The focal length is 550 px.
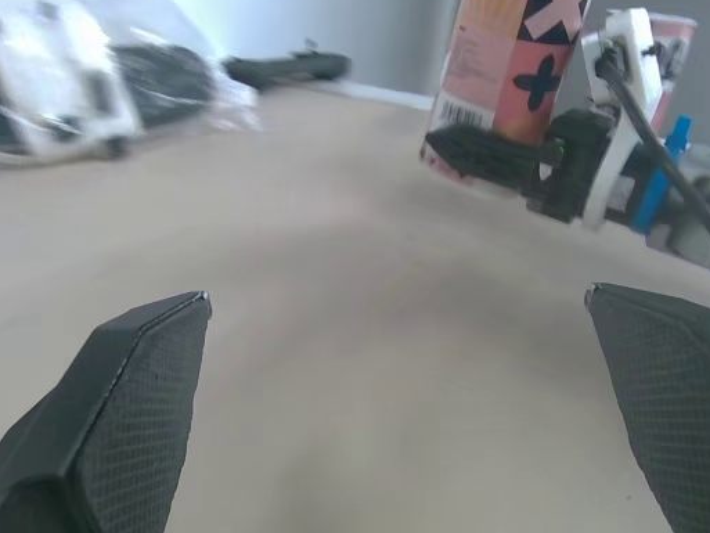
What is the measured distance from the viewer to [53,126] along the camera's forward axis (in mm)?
424

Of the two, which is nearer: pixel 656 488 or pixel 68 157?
pixel 656 488

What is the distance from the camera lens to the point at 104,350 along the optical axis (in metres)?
0.069

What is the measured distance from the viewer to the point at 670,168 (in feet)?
0.826

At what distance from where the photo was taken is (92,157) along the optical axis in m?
0.480

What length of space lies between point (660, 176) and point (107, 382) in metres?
0.276

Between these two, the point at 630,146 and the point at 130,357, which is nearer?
the point at 130,357

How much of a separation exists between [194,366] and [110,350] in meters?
0.024

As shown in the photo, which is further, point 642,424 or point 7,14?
point 7,14

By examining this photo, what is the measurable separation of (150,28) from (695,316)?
57.6cm

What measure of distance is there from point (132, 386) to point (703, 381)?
2.85 inches

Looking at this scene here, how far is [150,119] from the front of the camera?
0.488 metres

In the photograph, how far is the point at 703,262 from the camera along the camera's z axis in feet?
0.904

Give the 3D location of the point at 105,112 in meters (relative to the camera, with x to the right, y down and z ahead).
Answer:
(-0.206, -0.127, 0.450)

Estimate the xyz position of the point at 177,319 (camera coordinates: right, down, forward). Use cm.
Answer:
(-2.8, 0.8, 8.4)

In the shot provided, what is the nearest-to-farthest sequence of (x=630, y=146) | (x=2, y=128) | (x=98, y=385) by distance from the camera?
(x=98, y=385)
(x=630, y=146)
(x=2, y=128)

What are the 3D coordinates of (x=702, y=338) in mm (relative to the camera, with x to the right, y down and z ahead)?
(45, 9, 70)

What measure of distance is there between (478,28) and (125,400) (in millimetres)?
297

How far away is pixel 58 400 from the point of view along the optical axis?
0.203 ft

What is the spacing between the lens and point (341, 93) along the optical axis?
2.656 feet

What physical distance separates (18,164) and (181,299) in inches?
16.14

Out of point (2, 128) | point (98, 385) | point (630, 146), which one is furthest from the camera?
point (2, 128)

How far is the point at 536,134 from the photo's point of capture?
1.030 feet
